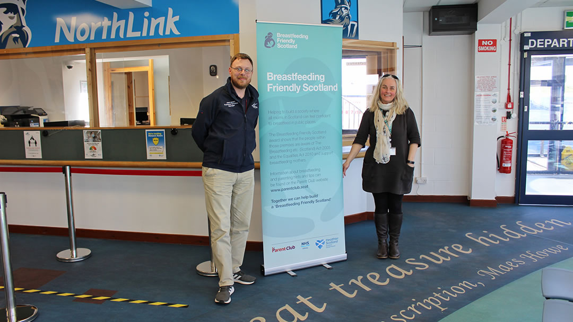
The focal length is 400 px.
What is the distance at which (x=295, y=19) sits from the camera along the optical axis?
400 cm

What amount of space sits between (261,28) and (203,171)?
124cm

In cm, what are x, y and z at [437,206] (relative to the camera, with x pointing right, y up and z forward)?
(219, -66, 584)

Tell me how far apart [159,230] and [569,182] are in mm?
5685

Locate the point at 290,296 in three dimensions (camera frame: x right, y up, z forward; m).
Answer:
(0.03, -1.02, 3.03)

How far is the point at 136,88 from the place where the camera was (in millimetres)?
5641

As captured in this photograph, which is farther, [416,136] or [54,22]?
[54,22]

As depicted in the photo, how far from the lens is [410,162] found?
3592mm

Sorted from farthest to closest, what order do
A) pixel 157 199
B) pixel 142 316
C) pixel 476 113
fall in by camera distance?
pixel 476 113 > pixel 157 199 > pixel 142 316

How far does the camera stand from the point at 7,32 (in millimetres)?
4562

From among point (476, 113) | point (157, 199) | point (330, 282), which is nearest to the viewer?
point (330, 282)

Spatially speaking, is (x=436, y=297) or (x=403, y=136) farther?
(x=403, y=136)

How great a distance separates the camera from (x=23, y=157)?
448cm

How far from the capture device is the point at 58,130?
432 cm

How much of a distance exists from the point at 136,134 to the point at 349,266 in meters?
2.48

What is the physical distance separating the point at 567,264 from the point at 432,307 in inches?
63.8

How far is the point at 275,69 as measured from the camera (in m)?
3.31

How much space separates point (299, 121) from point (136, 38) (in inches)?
79.5

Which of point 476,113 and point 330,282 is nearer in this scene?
point 330,282

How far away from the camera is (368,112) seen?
3773 millimetres

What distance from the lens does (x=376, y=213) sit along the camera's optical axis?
3807 mm

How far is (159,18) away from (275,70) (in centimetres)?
156

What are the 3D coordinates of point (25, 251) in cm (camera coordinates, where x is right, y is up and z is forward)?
(-268, -93, 413)
